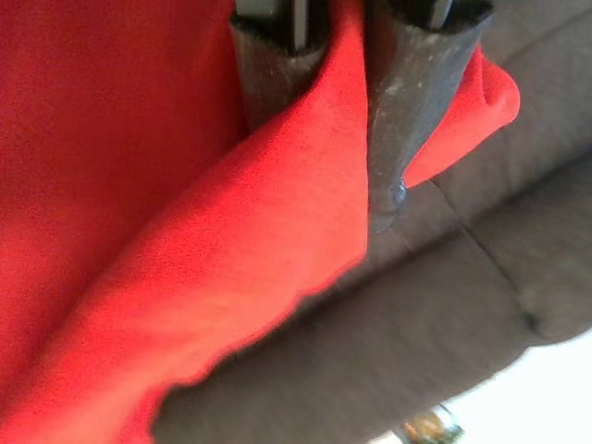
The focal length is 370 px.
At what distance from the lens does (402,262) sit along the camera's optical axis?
57.7 centimetres

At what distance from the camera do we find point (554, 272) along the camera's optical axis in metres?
0.52

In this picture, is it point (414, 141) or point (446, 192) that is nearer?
point (414, 141)

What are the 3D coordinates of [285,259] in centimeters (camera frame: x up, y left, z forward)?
(-0.5, 0.2, 5.8)

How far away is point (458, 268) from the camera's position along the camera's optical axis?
0.55m

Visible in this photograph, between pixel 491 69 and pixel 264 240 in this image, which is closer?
pixel 264 240

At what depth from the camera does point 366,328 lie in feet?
1.73

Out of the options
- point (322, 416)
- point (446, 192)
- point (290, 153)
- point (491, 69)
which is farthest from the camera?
point (446, 192)

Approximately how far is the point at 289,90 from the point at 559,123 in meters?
0.67

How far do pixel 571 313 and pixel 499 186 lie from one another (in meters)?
0.21

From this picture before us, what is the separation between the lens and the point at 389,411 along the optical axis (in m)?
0.51

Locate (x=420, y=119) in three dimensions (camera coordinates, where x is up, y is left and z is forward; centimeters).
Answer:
(1.6, -1.9, 5.6)

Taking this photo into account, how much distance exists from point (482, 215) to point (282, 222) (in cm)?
61.1

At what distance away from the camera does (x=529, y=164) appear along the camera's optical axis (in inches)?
22.63

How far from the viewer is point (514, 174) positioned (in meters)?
0.58

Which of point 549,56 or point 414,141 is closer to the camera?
point 414,141

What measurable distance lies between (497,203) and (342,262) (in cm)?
60.2

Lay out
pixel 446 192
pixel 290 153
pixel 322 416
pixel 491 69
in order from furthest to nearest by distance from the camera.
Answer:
pixel 446 192
pixel 322 416
pixel 491 69
pixel 290 153

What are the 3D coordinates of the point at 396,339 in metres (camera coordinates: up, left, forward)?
(-0.161, -0.140, 0.516)

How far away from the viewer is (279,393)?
51.7cm

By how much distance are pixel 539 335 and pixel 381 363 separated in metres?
0.25

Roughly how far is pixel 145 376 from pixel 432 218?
584 millimetres

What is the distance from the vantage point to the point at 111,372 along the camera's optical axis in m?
0.06
